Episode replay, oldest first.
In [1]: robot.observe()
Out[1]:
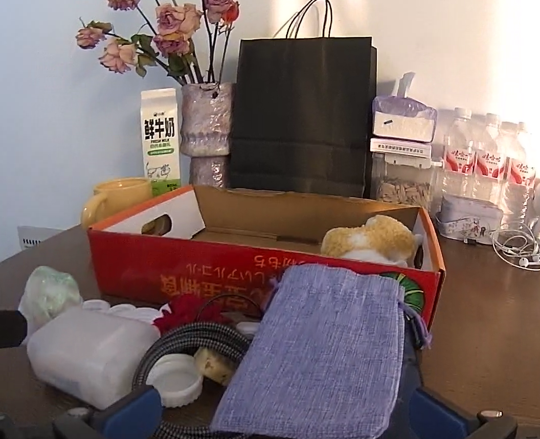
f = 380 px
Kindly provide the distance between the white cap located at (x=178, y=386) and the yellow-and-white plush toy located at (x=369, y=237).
Looks like 23.6 cm.
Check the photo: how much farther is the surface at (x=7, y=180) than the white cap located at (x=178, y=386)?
The surface at (x=7, y=180) sits 98.6 cm further back.
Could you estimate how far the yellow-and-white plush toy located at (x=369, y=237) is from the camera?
Around 36.9 cm.
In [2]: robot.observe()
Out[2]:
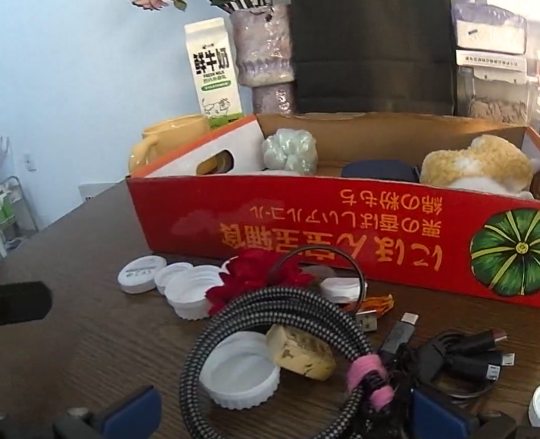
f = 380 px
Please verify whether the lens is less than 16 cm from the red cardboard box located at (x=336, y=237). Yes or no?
no
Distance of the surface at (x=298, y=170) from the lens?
Its depth is about 41.6 cm.
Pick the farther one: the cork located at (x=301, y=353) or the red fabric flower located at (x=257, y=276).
The more distant is the red fabric flower.
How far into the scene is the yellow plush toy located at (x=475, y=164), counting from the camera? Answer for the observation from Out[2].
Estimated at 26.0 cm.
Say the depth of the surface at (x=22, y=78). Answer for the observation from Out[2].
That's 120.8 cm.
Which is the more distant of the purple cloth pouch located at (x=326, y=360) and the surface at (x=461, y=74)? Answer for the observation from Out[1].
The more distant is the surface at (x=461, y=74).
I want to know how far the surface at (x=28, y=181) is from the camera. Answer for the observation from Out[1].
Roughly 114.9 cm.
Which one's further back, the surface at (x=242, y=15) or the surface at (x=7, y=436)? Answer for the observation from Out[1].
The surface at (x=242, y=15) is deeper.
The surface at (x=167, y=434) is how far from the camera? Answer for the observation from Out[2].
Around 15.5 cm.
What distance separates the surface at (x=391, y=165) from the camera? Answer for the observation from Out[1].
Roughly 61.6 cm.
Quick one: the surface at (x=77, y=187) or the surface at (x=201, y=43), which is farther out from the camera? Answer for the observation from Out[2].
The surface at (x=77, y=187) is further.
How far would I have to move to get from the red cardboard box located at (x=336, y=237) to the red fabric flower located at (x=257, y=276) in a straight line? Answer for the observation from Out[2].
Around 6.1 cm, point to point.
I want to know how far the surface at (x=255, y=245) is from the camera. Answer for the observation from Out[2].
Its depth is about 26.9 cm.
